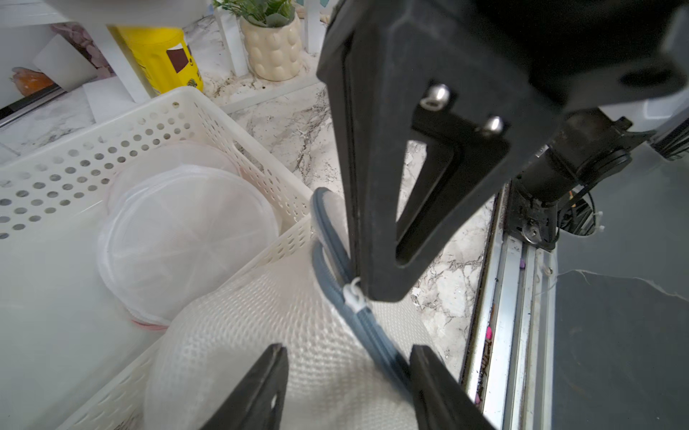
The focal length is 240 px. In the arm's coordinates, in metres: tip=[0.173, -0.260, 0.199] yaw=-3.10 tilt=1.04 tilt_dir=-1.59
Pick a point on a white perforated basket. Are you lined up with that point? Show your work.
White perforated basket: pixel (63, 320)
Going straight down, the gripper lands at: (330, 372)
Offset right in the image ≈ -0.274 m
Offset up in the image ≈ 0.042 m
Image right, in the arm's axes = (cos(yaw), sin(yaw)) = (cos(-3.10), sin(-3.10)) = (-0.999, -0.042)
Image up, in the arm's axes = (-sin(yaw), cos(yaw)) = (0.042, -0.999)
Move = offset right × image right + offset up × image up = -0.274 × (-0.999, -0.042) + 0.042 × (0.042, -0.999) = (0.275, -0.030) m
Target = tip + move = (0.173, -0.260) + (0.275, -0.030) = (0.448, -0.290) m
Distance to move = √(0.275² + (-0.030)²) = 0.277 m
Lined up (within 0.02 m)? 0.277 ≥ 0.02, so no
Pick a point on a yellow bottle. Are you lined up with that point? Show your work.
Yellow bottle: pixel (159, 47)
Going straight down, the gripper lands at: (330, 372)
Offset right in the image ≈ -0.245 m
Offset up in the image ≈ 0.345 m
Image right, in the arm's axes = (cos(yaw), sin(yaw)) = (cos(-3.10), sin(-3.10)) = (-0.999, -0.042)
Image up, in the arm's axes = (-sin(yaw), cos(yaw)) = (0.042, -0.999)
Move = offset right × image right + offset up × image up = -0.245 × (-0.999, -0.042) + 0.345 × (0.042, -0.999) = (0.259, -0.334) m
Target = tip + move = (0.173, -0.260) + (0.259, -0.334) = (0.432, -0.594) m
Distance to move = √(0.259² + (-0.334)²) = 0.423 m
Lined up (within 0.02 m)? 0.423 ≥ 0.02, so no
